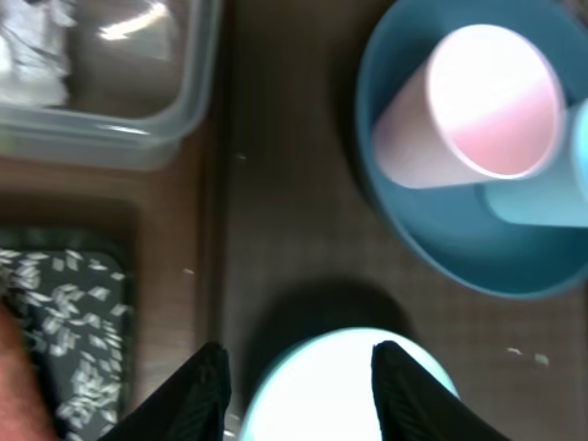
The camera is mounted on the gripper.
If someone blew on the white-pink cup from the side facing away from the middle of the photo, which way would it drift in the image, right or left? left
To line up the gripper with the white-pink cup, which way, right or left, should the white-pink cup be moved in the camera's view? left
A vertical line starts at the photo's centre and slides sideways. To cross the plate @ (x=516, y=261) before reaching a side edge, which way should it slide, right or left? right
